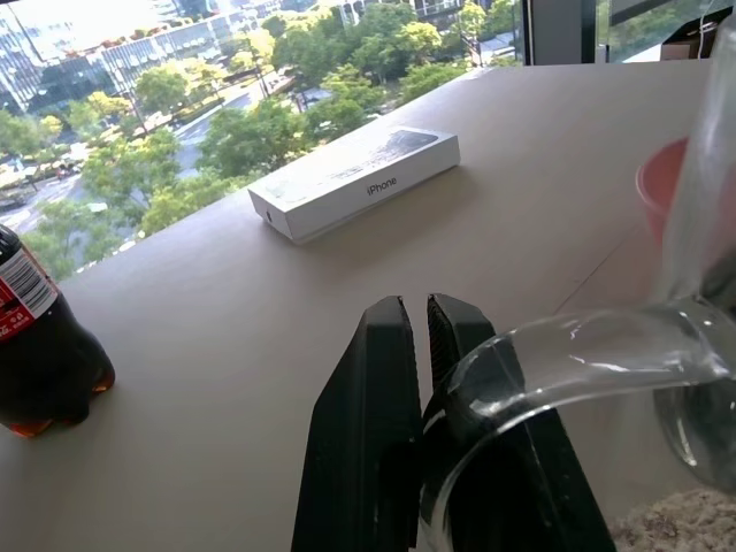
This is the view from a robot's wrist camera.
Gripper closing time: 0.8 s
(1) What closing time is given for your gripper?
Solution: 0.8 s
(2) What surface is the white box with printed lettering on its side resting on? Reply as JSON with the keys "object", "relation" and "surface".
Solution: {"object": "white iPhone box", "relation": "on", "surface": "table"}
(3) Now find how far the white phone box at (355, 181) is from the spot at pixel (194, 280).
Solution: The 3D distance between the spot at pixel (194, 280) and the white phone box at (355, 181) comes to 0.148 m.
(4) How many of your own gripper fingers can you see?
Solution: Two fingers
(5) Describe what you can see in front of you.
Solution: A pale tabletop stands beside a window that looks down on green trees, a road and buildings. On the table are a white iPhone box, a bottle of dark drink with a red label, and a pinkish-red object at the right edge. My black gripper fingers are at the bottom, with a clear, curved transparent object close to the camera.
